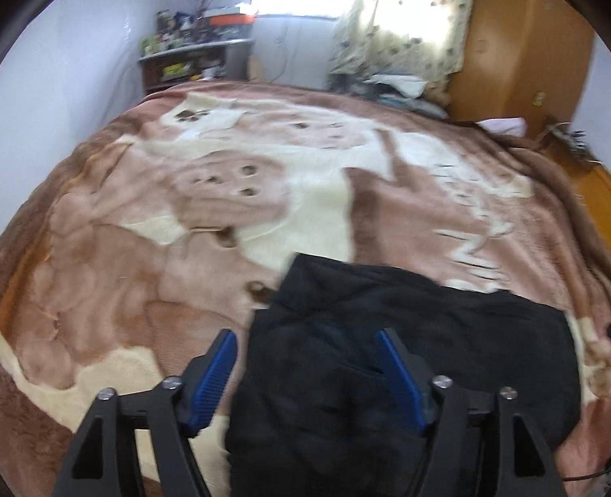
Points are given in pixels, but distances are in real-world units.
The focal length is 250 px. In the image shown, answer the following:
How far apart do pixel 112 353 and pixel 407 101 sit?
173.5 centimetres

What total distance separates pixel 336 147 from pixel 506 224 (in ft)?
1.667

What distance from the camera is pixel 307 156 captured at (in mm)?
554

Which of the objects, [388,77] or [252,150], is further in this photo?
[388,77]

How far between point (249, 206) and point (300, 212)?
0.089 metres

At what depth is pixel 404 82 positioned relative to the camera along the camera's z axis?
1.263 meters

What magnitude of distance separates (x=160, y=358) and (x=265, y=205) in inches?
11.43

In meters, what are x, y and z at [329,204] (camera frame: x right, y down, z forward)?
(0.043, -0.080, 0.447)

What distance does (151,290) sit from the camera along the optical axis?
29.3 centimetres

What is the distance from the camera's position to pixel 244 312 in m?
0.301

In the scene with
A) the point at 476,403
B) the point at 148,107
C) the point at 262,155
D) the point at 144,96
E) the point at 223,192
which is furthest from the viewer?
the point at 144,96

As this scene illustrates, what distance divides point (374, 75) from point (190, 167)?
4.935 ft

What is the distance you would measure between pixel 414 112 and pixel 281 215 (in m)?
0.966

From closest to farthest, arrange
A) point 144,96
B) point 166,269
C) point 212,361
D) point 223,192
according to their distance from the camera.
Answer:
point 212,361 < point 166,269 < point 223,192 < point 144,96

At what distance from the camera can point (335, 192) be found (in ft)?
1.530

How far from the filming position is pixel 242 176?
0.466 m

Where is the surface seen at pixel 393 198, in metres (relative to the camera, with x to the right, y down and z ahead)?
(0.177, -0.102, 0.477)

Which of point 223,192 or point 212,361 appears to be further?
point 223,192

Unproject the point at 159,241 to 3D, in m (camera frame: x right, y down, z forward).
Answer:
(-0.229, -0.014, 0.341)

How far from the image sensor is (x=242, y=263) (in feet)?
1.137

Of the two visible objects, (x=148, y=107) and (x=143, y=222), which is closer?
(x=143, y=222)

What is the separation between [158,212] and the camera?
0.375 meters

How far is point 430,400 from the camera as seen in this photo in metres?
0.062
